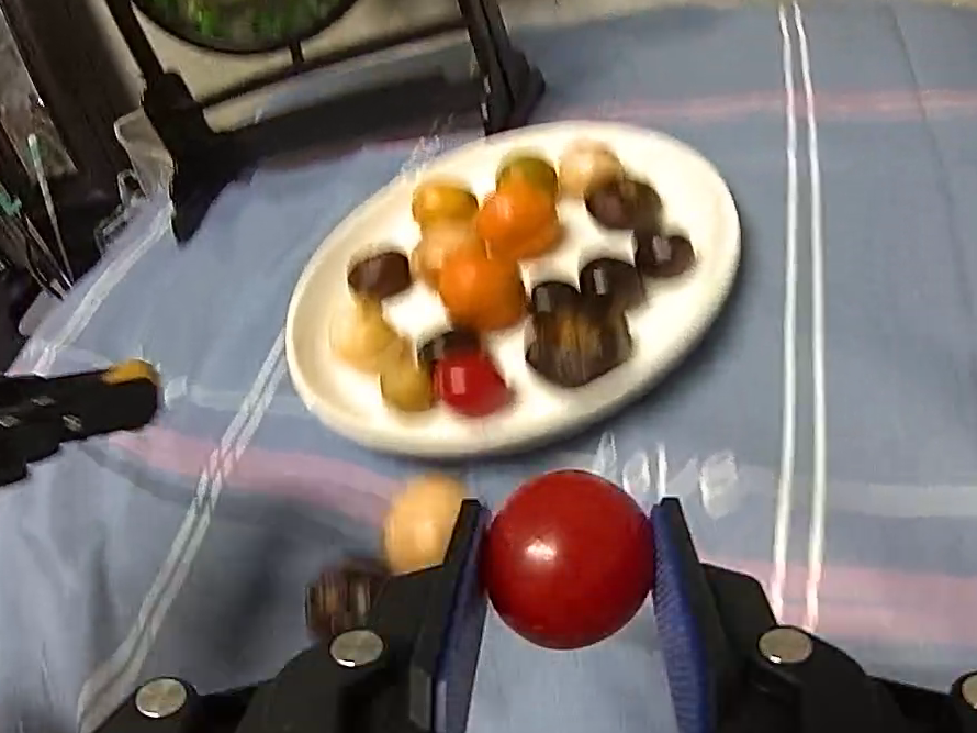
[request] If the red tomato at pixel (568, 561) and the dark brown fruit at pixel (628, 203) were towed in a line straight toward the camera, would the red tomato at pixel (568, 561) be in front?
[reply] yes
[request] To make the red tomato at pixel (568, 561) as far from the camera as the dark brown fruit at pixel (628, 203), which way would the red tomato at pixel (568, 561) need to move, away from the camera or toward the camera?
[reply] away from the camera
